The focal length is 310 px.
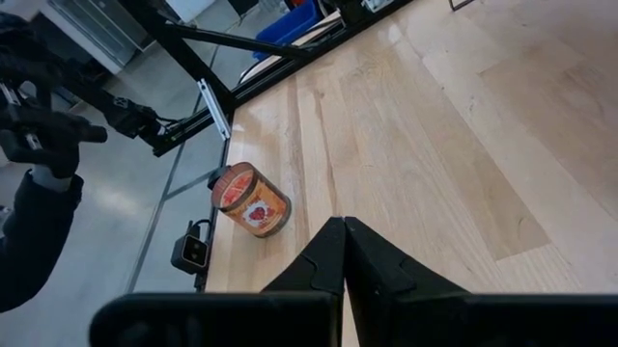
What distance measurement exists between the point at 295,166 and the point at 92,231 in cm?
334.1

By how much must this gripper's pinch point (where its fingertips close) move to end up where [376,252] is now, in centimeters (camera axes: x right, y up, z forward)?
(0.5, 0.0, -3.4)

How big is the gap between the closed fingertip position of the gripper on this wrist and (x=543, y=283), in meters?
0.241

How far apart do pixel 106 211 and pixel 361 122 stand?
3.429m

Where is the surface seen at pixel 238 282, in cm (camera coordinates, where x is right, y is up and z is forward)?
(-10.1, -15.0, 43.6)

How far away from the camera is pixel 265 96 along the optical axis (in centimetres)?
75.0

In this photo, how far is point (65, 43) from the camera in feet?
16.084

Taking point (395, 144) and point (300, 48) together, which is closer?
point (395, 144)

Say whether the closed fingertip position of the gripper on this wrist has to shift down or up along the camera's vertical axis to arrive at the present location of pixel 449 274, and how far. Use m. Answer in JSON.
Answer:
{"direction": "down", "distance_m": 0.076}

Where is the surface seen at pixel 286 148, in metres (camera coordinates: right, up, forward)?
(-0.045, 0.049, 0.570)

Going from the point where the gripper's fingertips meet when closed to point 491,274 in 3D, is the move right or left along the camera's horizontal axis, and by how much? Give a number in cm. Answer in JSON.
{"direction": "right", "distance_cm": 15.1}

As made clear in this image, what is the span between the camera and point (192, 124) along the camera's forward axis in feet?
2.786

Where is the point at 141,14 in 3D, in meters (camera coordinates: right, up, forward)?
(-0.339, 0.323, 0.618)

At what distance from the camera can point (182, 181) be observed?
265.0 cm

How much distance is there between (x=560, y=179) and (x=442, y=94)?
195 millimetres

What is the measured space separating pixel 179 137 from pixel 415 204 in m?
0.708

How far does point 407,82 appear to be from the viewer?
0.498m

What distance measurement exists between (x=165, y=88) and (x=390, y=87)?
163.45 inches

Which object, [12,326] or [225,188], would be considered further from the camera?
[12,326]

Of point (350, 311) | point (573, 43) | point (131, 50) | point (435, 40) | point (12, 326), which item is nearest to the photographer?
point (350, 311)

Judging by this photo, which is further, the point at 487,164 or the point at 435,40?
the point at 435,40

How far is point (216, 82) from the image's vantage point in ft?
2.461

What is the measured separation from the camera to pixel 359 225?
0.095 meters

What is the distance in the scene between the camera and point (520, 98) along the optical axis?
0.367 m

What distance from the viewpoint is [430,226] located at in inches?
13.20

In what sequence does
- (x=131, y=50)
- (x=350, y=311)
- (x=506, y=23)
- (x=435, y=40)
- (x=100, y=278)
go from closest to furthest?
1. (x=350, y=311)
2. (x=506, y=23)
3. (x=435, y=40)
4. (x=100, y=278)
5. (x=131, y=50)

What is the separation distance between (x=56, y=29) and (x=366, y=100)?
6.292m
